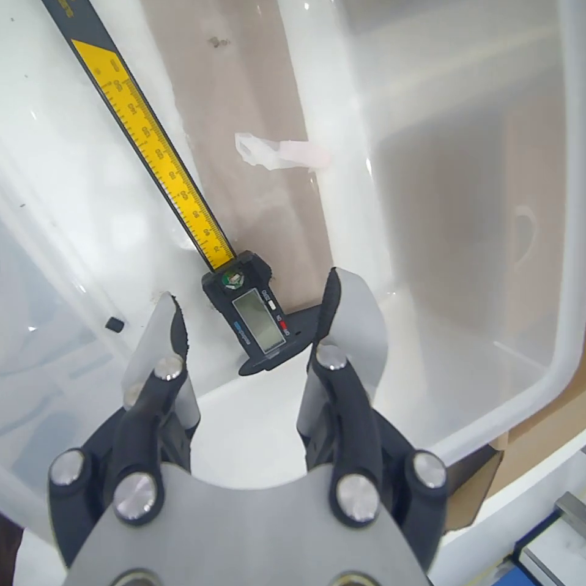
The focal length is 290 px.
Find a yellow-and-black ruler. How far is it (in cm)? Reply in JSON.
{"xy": [70, 7], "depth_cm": 10.1}
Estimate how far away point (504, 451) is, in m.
0.191
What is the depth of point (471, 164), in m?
0.109
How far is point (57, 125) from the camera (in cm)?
12.0
